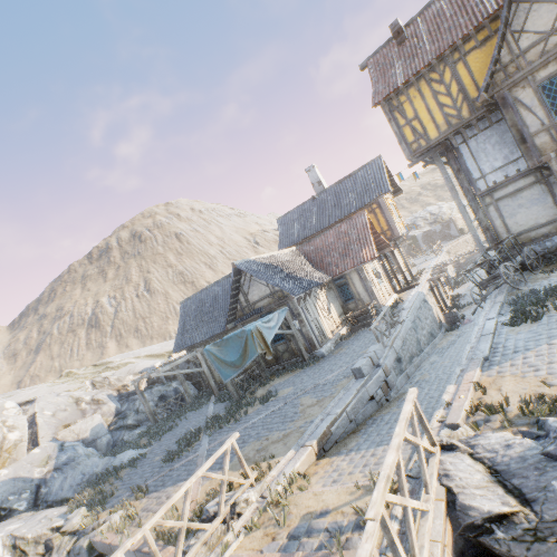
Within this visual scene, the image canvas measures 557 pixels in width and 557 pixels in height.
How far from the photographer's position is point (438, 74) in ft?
50.8

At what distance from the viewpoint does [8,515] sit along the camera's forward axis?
1439 centimetres

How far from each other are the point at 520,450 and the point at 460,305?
85.1 ft

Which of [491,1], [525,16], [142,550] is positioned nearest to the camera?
[142,550]

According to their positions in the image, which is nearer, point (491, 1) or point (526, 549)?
point (526, 549)

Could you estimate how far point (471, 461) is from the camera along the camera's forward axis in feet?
17.6

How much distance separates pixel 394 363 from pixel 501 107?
1028 cm

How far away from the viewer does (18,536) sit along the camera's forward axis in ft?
36.5

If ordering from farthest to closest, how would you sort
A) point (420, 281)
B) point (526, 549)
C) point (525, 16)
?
point (420, 281) → point (525, 16) → point (526, 549)

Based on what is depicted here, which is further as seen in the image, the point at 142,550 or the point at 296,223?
the point at 296,223

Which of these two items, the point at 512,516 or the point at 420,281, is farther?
the point at 420,281

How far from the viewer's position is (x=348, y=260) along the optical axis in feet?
72.1

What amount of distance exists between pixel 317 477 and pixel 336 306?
49.7ft

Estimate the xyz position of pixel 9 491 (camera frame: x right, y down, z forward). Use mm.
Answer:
(-11328, 9030, 15232)

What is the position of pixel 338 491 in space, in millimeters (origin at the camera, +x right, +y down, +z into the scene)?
(1110, 3893, 6380)

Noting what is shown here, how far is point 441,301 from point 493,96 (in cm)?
1758

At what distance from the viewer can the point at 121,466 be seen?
15352 mm

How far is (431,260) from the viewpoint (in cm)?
3876

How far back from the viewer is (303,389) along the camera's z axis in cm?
1423

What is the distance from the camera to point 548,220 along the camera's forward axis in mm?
14818

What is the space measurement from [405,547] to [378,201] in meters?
23.7

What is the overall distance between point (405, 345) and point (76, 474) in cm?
1550

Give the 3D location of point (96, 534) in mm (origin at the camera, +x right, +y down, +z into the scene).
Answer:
(-4966, 7021, 9779)
